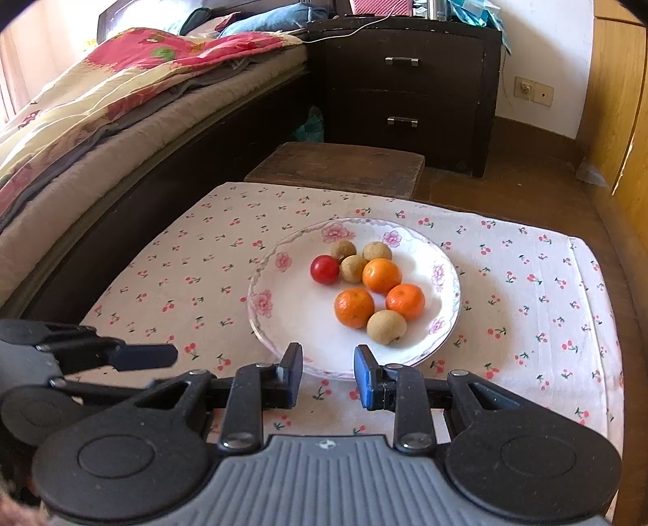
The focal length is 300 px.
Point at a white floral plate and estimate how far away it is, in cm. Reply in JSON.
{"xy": [284, 316], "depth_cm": 26.8}
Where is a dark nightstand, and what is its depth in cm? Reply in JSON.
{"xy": [405, 93], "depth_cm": 73.3}
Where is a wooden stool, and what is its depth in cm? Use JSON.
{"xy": [336, 166], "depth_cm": 46.7}
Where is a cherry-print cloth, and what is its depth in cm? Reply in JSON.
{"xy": [527, 291], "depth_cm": 26.2}
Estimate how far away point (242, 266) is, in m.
0.332
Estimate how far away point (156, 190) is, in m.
0.408
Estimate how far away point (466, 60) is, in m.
0.587
